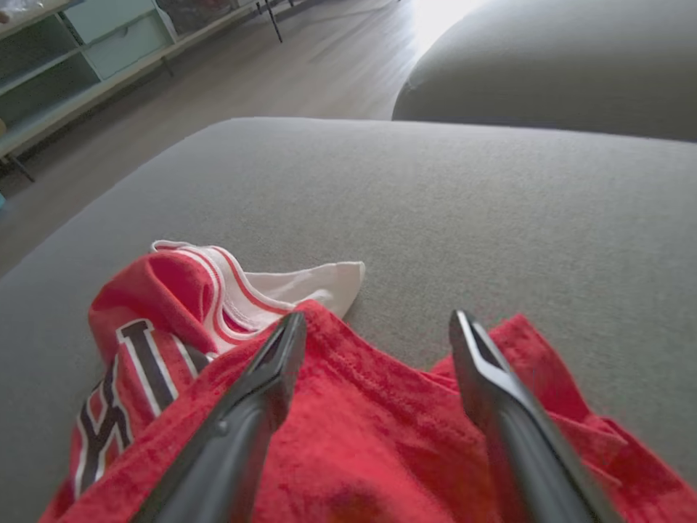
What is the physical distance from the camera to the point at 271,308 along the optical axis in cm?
19.2

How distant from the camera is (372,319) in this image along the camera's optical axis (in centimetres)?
18.6

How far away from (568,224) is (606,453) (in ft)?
0.44

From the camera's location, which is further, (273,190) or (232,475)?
(273,190)

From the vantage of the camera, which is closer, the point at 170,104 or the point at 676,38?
the point at 676,38

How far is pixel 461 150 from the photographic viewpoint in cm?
28.5

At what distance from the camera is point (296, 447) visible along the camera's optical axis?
11.0 centimetres

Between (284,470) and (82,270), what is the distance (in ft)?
1.00

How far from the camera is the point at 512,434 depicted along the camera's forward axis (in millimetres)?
63

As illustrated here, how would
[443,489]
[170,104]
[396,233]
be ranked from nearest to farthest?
1. [443,489]
2. [396,233]
3. [170,104]

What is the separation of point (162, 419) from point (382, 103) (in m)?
1.30

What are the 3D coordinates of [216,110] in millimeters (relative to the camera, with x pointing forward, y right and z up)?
(1639, -567, 652)

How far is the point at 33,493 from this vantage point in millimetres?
189

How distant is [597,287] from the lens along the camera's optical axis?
0.16 meters

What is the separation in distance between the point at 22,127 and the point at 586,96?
6.967 ft

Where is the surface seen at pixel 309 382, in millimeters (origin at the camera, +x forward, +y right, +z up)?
(132, -14, -45)

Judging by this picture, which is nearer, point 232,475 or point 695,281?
point 232,475

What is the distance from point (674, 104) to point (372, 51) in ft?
4.94

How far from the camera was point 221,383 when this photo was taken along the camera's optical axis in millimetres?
130

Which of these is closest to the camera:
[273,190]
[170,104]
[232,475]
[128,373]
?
[232,475]

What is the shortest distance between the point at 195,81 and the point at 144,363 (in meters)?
2.25

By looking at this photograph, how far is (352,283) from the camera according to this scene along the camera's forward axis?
0.19 meters

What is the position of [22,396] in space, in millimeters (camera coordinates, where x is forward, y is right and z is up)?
(238, -218, -90)
